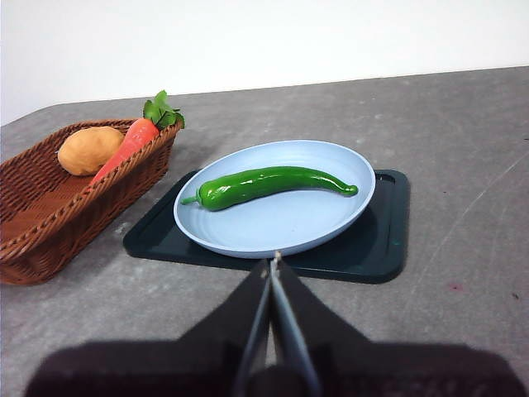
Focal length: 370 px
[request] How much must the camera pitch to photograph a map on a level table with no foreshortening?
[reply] About 58 degrees
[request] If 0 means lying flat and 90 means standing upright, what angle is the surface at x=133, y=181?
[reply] About 66 degrees
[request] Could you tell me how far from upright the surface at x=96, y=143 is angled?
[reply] About 42 degrees
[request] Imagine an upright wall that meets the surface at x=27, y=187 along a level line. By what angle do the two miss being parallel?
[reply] About 16 degrees
